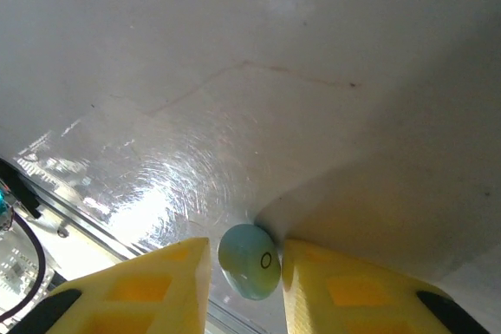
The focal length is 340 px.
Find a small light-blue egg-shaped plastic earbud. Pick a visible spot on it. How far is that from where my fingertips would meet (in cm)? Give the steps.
Where the fingertips would meet: pixel (246, 253), depth ≈ 9.4 cm
Small light-blue egg-shaped plastic earbud: pixel (248, 257), depth ≈ 8.6 cm
Ahead = object depth - fingertip depth = 8.6 - 9.4 = -0.8 cm
Right of the fingertips ≈ 0.0 cm
Down from the fingertips ≈ -0.2 cm
Distance = sqrt(ahead^2 + right^2 + down^2) = sqrt((-0.8)^2 + 0.0^2 + (-0.2)^2) = 0.8 cm
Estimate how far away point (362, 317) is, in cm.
5.7
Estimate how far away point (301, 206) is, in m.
0.076
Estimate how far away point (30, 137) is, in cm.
16.6
